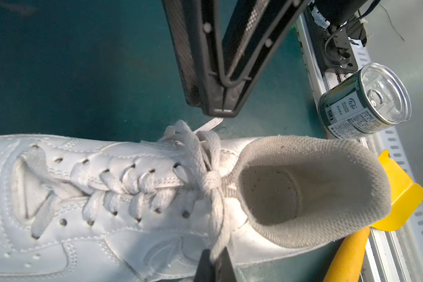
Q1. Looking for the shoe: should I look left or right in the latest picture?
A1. left

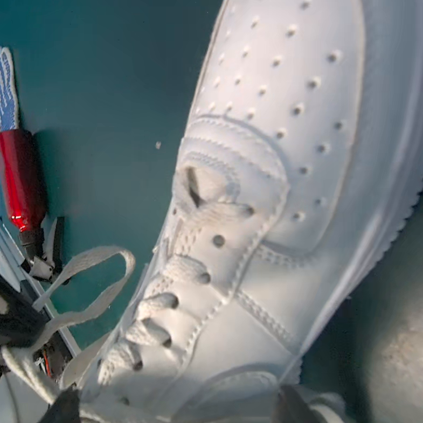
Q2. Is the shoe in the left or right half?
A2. right

